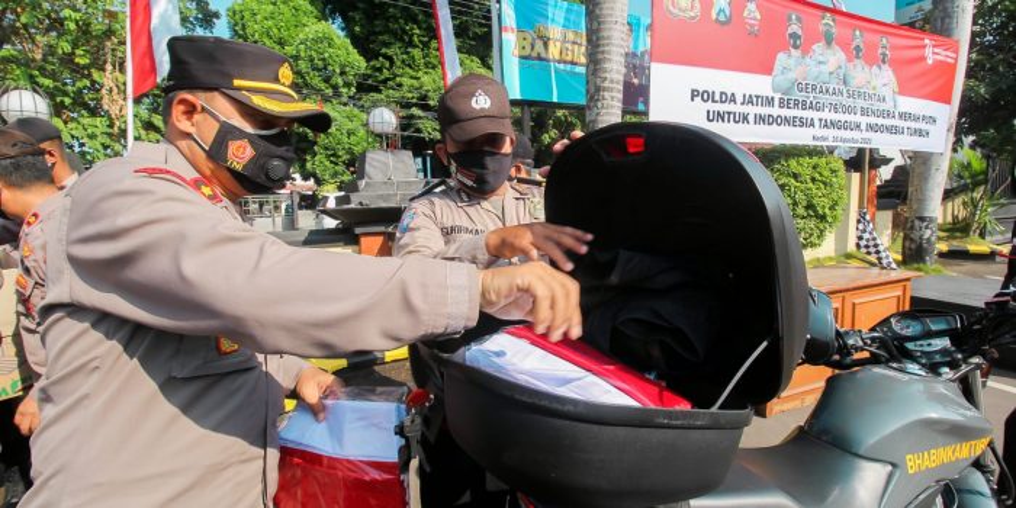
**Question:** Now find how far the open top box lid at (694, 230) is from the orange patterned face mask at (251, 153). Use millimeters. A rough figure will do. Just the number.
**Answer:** 697

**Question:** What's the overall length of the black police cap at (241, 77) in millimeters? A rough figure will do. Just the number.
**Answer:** 263

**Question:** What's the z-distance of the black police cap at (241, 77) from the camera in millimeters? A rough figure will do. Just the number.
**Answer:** 1035

